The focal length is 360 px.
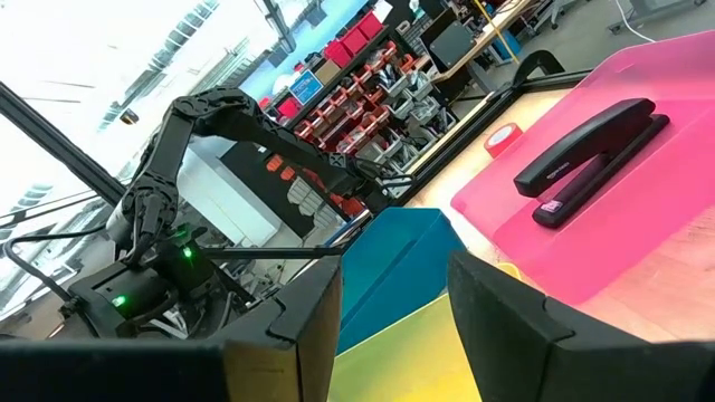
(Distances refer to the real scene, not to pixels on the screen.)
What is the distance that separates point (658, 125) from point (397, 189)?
0.490 m

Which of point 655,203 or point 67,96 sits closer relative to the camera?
point 655,203

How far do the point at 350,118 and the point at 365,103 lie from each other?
148 millimetres

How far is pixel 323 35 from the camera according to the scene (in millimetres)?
4149

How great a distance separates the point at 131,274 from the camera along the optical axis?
0.370m

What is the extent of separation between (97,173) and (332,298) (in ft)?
2.568

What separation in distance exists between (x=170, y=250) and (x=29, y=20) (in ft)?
10.994

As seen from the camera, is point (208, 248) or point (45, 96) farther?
point (45, 96)

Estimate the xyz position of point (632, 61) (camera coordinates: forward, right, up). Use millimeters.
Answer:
(390, 297, 154)

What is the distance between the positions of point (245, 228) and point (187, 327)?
4371 millimetres

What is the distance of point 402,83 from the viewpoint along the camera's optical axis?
7.727ft

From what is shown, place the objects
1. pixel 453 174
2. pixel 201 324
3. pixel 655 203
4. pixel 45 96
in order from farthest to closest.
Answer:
1. pixel 45 96
2. pixel 453 174
3. pixel 201 324
4. pixel 655 203

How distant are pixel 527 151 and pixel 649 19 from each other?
3.201 meters

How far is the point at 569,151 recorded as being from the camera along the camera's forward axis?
357mm

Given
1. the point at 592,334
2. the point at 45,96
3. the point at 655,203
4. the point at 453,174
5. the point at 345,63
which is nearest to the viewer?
the point at 592,334

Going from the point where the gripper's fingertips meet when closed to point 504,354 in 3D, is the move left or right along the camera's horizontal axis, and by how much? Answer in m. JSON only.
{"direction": "right", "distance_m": 0.019}

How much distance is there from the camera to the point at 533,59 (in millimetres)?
709

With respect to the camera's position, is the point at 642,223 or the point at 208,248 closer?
the point at 642,223

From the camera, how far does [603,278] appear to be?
0.893ft

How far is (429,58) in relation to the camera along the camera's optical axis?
255.8 cm

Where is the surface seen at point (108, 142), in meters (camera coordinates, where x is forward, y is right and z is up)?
(3.885, -2.707, 0.662)

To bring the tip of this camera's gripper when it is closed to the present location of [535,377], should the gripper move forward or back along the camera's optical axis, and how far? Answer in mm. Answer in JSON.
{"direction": "back", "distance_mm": 47}

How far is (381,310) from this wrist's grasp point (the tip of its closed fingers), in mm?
317

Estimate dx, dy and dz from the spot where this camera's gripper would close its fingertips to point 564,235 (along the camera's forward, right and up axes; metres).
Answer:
(0.146, 0.135, -0.004)

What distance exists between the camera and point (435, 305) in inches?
11.69

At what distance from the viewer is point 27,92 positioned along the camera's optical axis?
2.899 meters

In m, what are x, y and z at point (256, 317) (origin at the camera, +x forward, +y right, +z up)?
(0.065, -0.019, -0.021)
